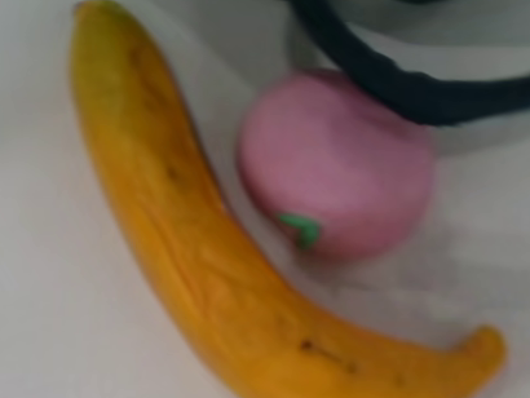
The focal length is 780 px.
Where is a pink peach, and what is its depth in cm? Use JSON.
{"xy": [334, 163], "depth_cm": 28.5}
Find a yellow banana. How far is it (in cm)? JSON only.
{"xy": [181, 247], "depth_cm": 28.2}
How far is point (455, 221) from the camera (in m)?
0.327
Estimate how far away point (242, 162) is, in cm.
30.7
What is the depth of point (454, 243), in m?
0.324
